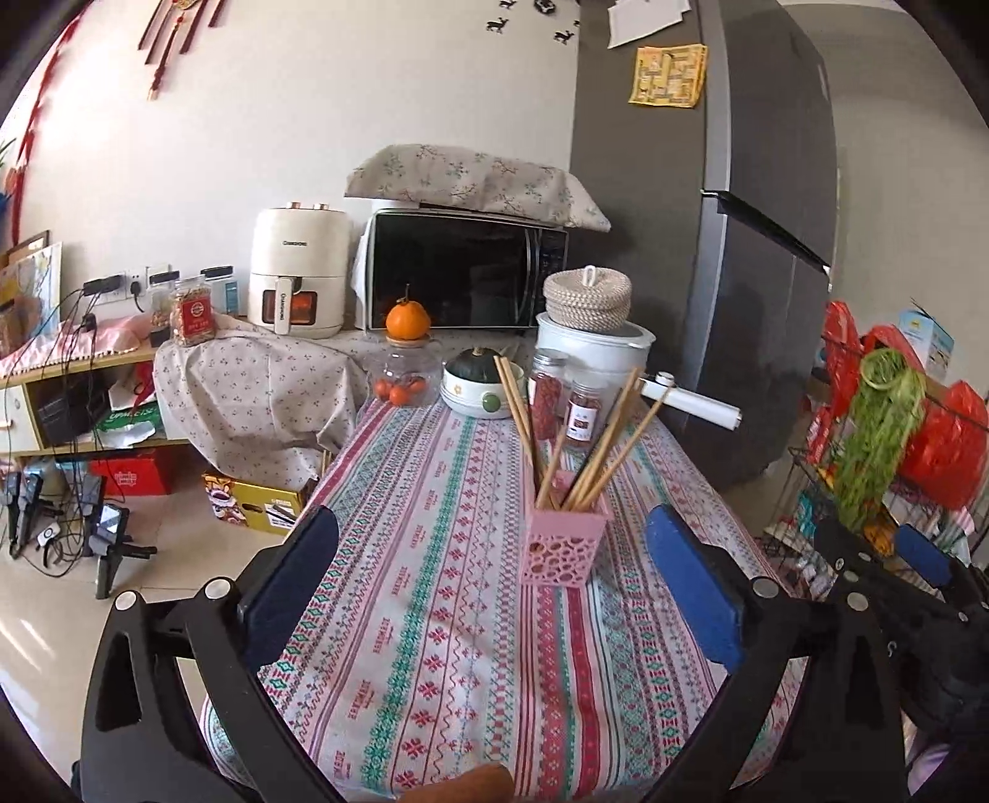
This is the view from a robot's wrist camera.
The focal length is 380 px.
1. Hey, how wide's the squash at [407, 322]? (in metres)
0.078 meters
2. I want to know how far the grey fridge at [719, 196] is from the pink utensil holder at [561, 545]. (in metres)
0.747 meters
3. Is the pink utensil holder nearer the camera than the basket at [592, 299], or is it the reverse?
The pink utensil holder
